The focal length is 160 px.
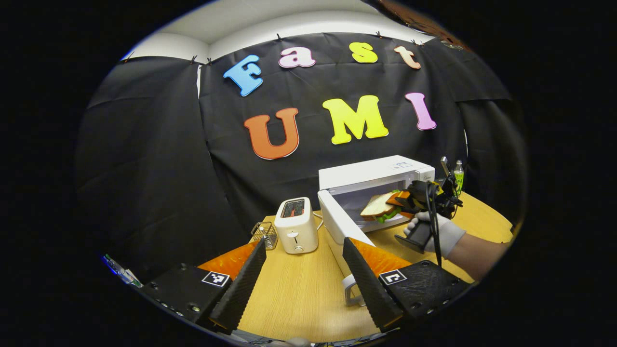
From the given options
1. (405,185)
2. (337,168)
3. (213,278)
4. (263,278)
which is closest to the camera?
(213,278)

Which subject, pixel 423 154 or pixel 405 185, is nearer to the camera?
pixel 405 185

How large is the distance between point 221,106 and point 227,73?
0.289 m

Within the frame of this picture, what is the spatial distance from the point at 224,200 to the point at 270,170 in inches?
13.74

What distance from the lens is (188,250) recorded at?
51.1 centimetres

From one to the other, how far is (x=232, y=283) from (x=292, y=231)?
39.5cm

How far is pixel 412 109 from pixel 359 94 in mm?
371

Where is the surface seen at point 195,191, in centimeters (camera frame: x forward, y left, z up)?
(64.5, 57.3, -9.2)

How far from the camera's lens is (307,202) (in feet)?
1.868

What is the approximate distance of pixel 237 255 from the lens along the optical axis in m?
0.105

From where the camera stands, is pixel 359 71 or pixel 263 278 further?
pixel 359 71

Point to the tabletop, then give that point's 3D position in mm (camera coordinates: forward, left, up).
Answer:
(299, 288), at (322, 20, -363)

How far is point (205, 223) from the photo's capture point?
2.169ft

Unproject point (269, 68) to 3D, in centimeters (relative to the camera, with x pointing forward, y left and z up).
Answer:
(70.7, 22.6, 74.1)

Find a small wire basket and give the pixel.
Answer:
(264, 233)

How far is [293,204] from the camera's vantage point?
0.577 metres

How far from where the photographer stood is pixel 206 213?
0.677 metres

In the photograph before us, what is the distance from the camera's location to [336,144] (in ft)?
2.694

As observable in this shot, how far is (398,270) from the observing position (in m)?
0.068
